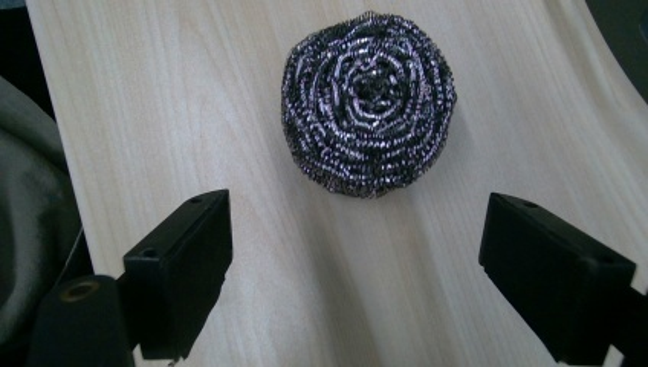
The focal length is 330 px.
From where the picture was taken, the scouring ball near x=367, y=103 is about ten centimetres away.
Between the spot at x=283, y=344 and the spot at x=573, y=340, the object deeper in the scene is the spot at x=283, y=344.
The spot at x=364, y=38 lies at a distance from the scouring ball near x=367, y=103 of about two centimetres.
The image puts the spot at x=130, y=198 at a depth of fourteen centimetres.
